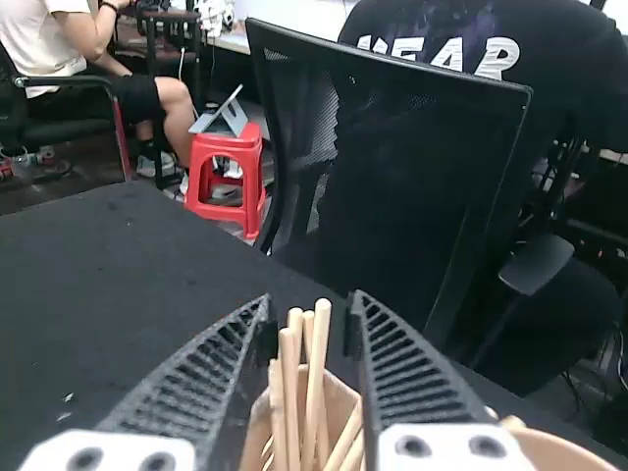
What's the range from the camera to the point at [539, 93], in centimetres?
57.9 cm
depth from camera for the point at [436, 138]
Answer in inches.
22.7 in
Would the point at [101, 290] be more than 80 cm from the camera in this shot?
Nope
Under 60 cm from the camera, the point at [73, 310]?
Yep
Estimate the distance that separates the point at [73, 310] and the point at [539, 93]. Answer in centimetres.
59.4 cm
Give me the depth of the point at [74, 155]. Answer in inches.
83.2 in
